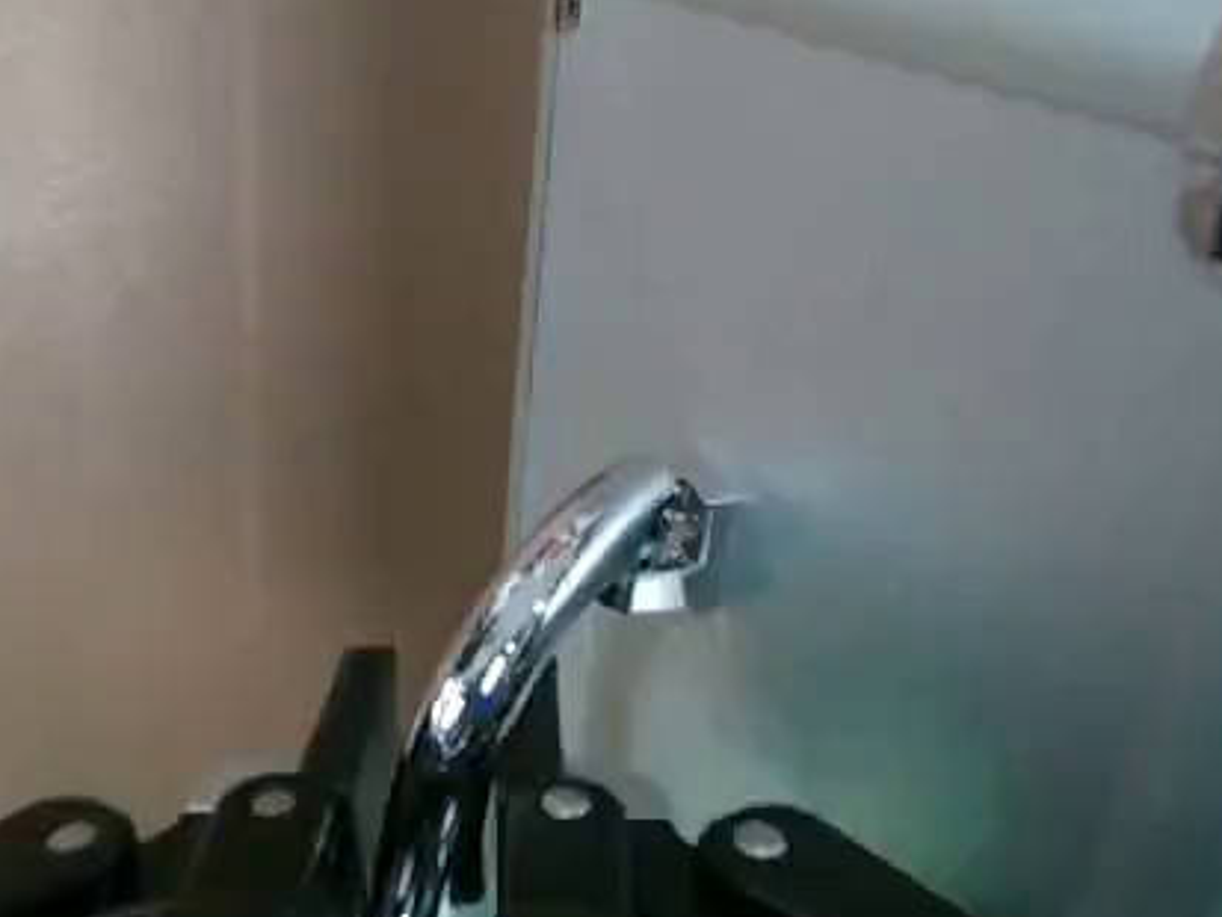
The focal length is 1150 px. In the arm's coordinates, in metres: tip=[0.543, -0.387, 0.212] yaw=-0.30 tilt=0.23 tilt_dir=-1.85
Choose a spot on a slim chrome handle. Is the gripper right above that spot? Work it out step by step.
Slim chrome handle: pixel (516, 652)
Going straight down, the gripper lands at: (453, 710)
Offset right in the picture: about 0.009 m
Offset up in the picture: about 0.015 m
Picture right, in the arm's axes = (cos(yaw), sin(yaw)) = (cos(-0.30), sin(-0.30)) = (0.955, -0.296)
Picture up, in the arm's axes = (-sin(yaw), cos(yaw)) = (0.296, 0.955)
Move = offset right * picture right + offset up * picture up = 0.009 * (0.955, -0.296) + 0.015 * (0.296, 0.955) = (0.013, 0.012) m
Target = tip + move = (0.543, -0.387) + (0.013, 0.012) = (0.556, -0.375) m
Distance to move = sqrt(0.013^2 + 0.012^2) = 0.018 m
Lined up (within 0.02 m)? 0.018 < 0.02, so yes
